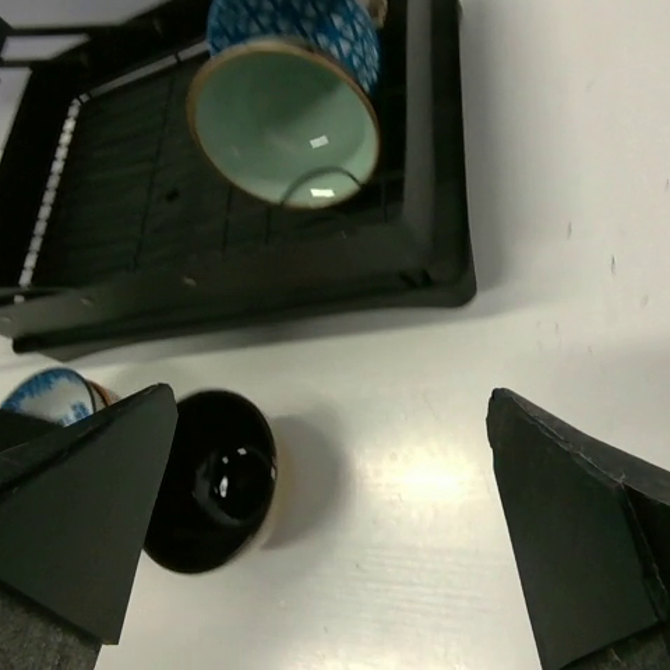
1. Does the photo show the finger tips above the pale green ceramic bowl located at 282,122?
No.
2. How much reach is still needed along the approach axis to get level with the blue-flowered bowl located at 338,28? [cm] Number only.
29.1
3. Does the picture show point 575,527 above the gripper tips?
No.
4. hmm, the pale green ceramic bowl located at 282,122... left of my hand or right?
left
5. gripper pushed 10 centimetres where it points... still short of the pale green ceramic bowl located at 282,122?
Yes.
